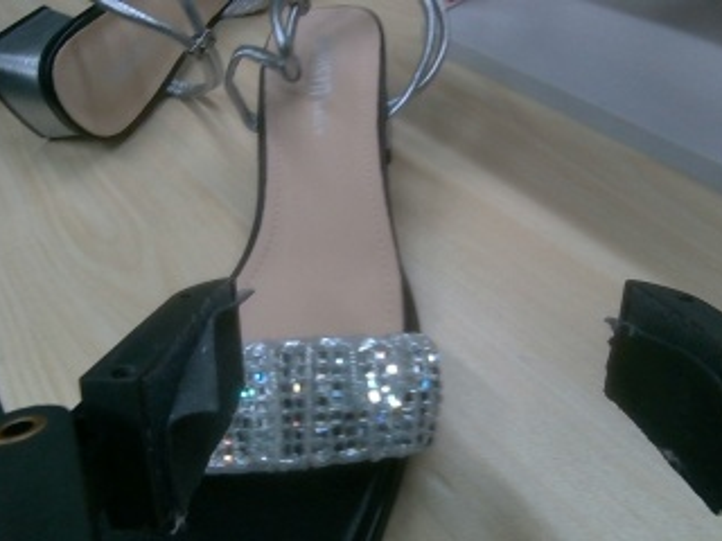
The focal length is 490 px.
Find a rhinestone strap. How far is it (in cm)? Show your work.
Location: (339, 400)
Edge pixels: (319, 340), (324, 466)
Apparent span = sqrt((324 - 319)^2 + (466 - 340)^2) = 126 px
True span: about 3.4 cm
Depth = focal length * true span / apparent span = 490 * 3.4 / 126 = 13.2 cm
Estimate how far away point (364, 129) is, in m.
0.223
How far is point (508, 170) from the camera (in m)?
0.223
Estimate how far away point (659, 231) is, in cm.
19.5
